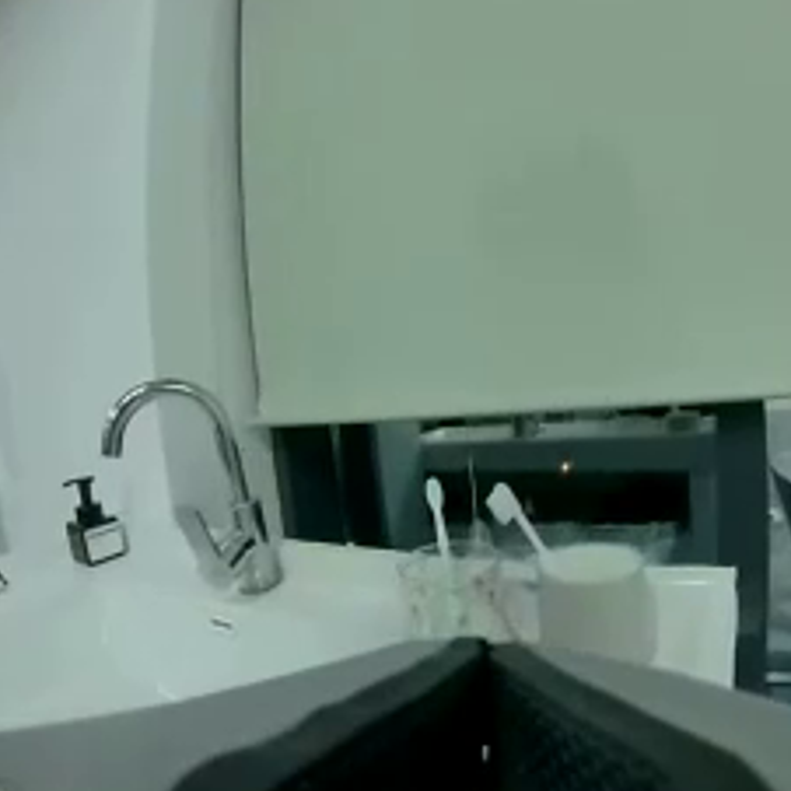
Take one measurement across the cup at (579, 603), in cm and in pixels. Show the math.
Actual size ≈ 8.4 cm
Edges: (540, 603), (652, 603)
Size in pixels = 652 − 540 = 112 px
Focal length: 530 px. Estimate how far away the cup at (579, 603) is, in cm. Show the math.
Depth = focal length × actual size ÷ size in pixels = 530 × 8.4 ÷ 112 = 39.8 cm
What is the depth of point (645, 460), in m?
1.17
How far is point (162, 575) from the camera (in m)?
0.66
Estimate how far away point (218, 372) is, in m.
0.86
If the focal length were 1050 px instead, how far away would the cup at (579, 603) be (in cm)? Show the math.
Depth = focal length × actual size ÷ size in pixels = 1050 × 8.4 ÷ 112 = 78.8 cm
